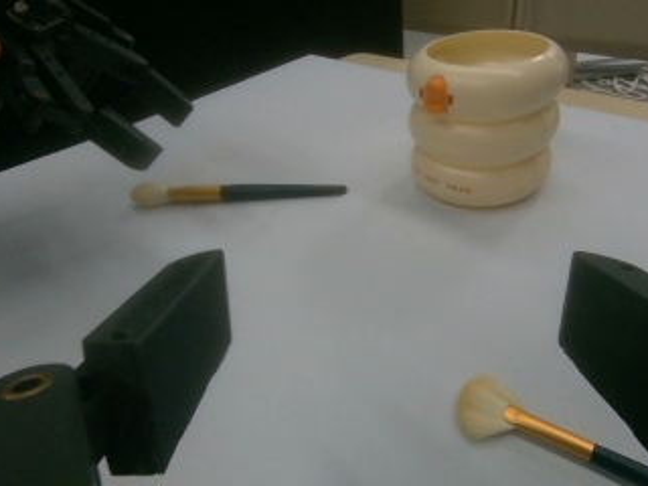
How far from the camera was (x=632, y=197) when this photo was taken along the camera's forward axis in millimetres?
289

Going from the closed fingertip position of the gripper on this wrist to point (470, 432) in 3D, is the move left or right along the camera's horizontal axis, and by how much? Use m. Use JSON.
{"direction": "right", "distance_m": 0.045}

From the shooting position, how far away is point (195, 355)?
0.083 m

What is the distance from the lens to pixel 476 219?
0.299 meters

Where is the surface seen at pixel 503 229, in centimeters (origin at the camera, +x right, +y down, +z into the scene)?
(11.9, -0.9, 28.5)

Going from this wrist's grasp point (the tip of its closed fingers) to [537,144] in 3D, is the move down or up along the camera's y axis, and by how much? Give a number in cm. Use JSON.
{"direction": "up", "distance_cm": 7.0}

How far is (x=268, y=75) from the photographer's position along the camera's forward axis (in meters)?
0.624

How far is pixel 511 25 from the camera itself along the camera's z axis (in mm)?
1531

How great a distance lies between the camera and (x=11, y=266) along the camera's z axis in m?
0.342

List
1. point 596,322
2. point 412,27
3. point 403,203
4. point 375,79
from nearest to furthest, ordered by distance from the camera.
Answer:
point 596,322
point 403,203
point 375,79
point 412,27

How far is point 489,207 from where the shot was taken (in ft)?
0.982

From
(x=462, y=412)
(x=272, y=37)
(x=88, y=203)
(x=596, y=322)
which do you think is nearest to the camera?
(x=596, y=322)

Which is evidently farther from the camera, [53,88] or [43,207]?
[43,207]

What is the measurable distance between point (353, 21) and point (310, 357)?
126.3 centimetres

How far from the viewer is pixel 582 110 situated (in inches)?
15.94

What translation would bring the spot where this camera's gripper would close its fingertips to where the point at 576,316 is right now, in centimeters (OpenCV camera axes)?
(4.0, 1.0, -1.7)

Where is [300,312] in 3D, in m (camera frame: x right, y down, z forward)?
(-0.013, 0.040, 0.257)

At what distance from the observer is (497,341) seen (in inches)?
8.58

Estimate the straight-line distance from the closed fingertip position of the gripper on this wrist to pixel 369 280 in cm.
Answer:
15.8

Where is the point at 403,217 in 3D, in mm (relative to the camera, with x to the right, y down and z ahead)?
(58, -18, 314)

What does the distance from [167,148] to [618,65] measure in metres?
2.314

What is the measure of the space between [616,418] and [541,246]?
0.383ft

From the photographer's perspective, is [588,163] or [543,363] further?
[588,163]

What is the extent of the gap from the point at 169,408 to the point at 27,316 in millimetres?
275

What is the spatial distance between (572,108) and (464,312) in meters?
0.294

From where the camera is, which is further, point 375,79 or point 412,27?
point 412,27

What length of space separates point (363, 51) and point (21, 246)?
47.37 inches
